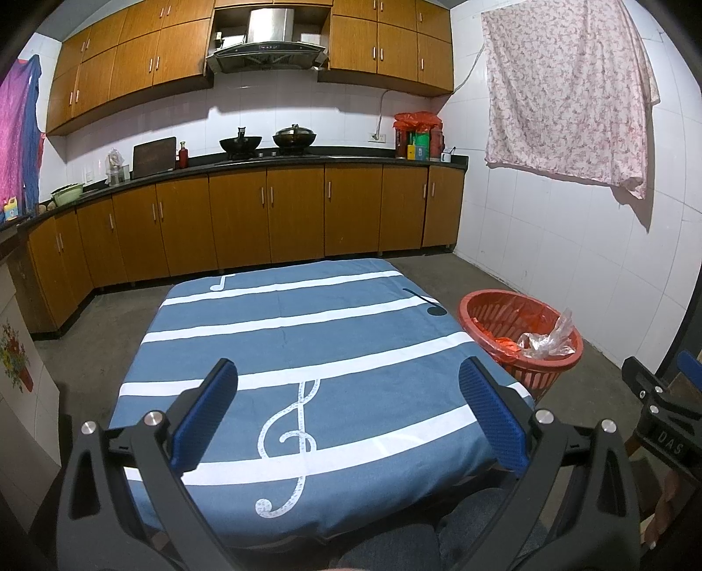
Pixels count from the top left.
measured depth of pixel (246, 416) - 263 mm
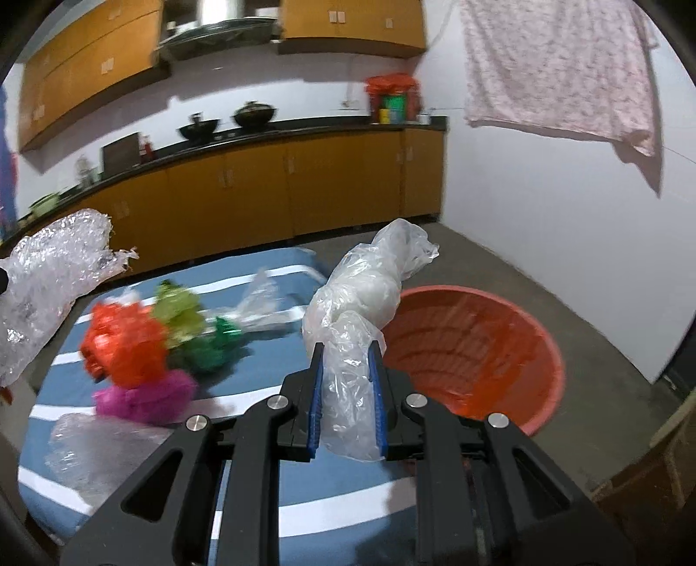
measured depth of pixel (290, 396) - 77 mm
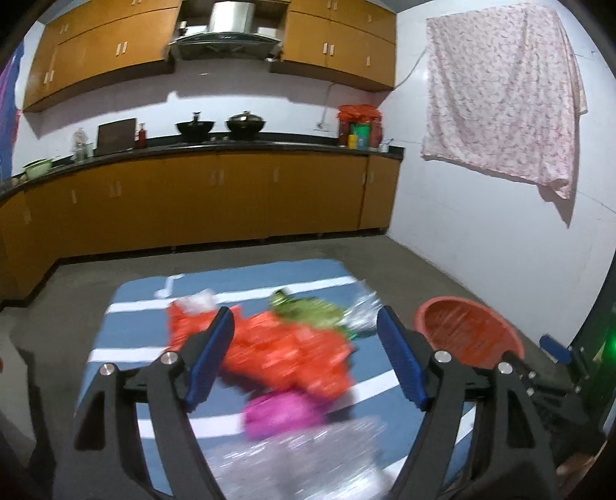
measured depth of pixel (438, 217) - 1604 mm
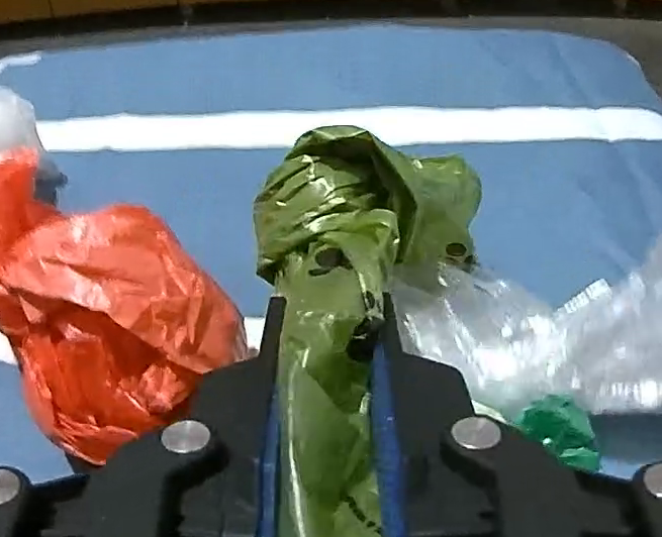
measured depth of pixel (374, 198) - 135 mm
